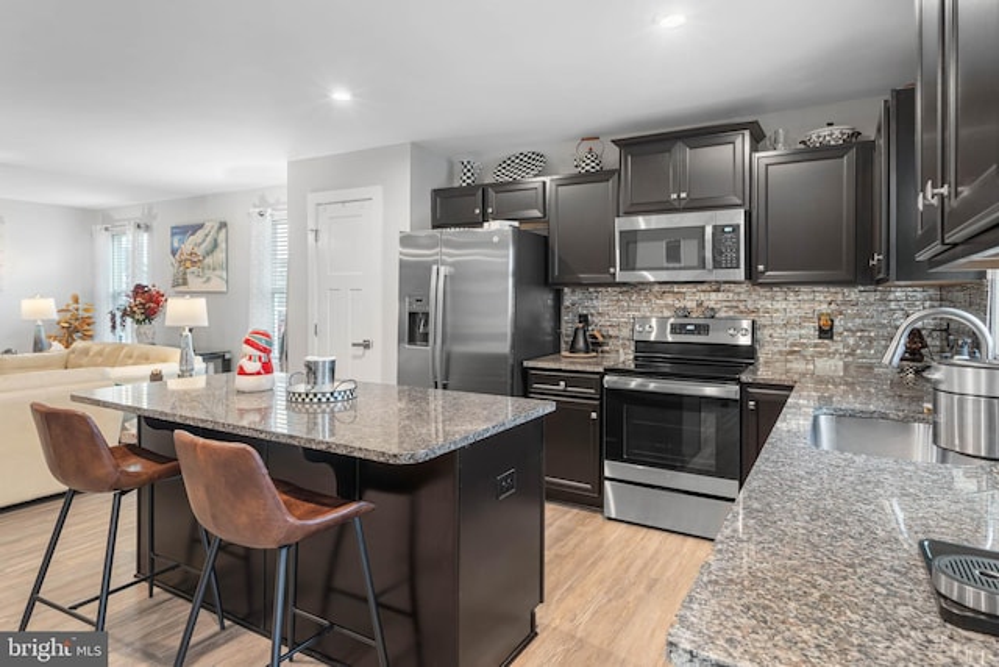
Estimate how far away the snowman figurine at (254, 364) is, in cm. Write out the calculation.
Opposite edges: (255, 329), (254, 392)
Actual size ≈ 26.4 cm
Size in pixels = √((255 - 254)² + (392 - 329)²) = 63 px
Focal length ≈ 590 px
Depth = focal length × actual size / size in pixels = 590 × 26.4 / 63 = 247.2 cm
